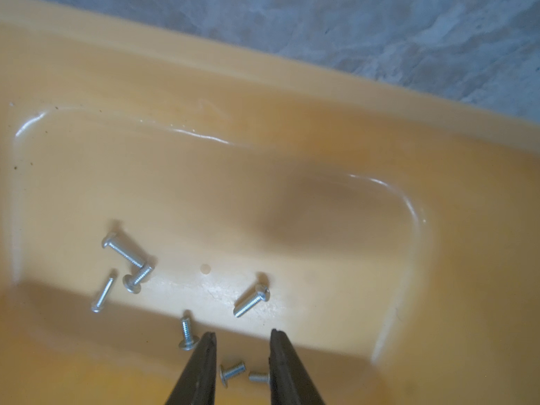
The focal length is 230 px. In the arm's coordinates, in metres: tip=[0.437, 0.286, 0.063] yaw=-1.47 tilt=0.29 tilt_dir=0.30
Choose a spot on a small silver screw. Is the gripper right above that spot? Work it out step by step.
Small silver screw: at (261, 295)
Going straight down, the gripper lands at: (248, 289)
Offset right in the picture: about 0.007 m
Offset up in the picture: about -0.002 m
Picture right, in the arm's axes = (cos(yaw), sin(yaw)) = (cos(-1.47), sin(-1.47)) = (0.101, -0.995)
Picture up, in the arm's axes = (-sin(yaw), cos(yaw)) = (0.995, 0.101)
Move = offset right * picture right + offset up * picture up = 0.007 * (0.101, -0.995) + (-0.002) * (0.995, 0.101) = (-0.001, -0.007) m
Goal = tip + move = (0.437, 0.286) + (-0.001, -0.007) = (0.436, 0.279) m
Distance to move = sqrt((-0.001)^2 + (-0.007)^2) = 0.007 m
Lined up (within 0.02 m)? 0.007 < 0.02, so yes
